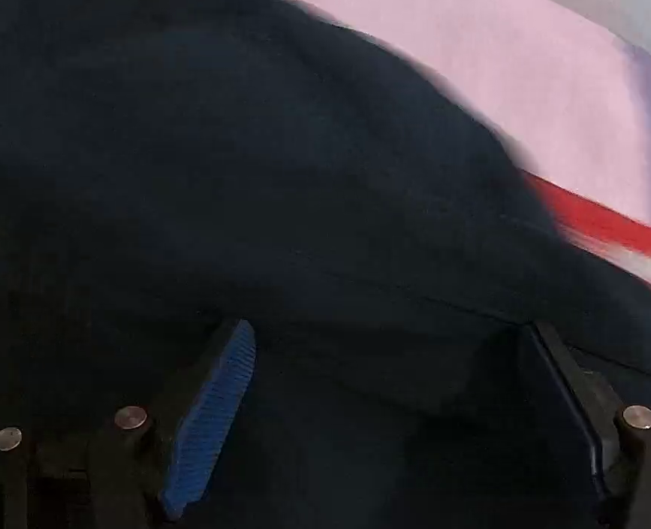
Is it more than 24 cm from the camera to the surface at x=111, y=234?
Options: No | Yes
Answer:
No
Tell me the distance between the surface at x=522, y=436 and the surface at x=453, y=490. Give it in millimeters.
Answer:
25 mm
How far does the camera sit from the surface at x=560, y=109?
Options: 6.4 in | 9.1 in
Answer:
9.1 in
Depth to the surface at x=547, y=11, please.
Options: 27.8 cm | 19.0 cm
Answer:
27.8 cm
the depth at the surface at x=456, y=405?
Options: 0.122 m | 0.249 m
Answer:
0.122 m
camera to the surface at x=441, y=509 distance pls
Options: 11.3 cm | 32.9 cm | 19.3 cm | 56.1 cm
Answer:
11.3 cm
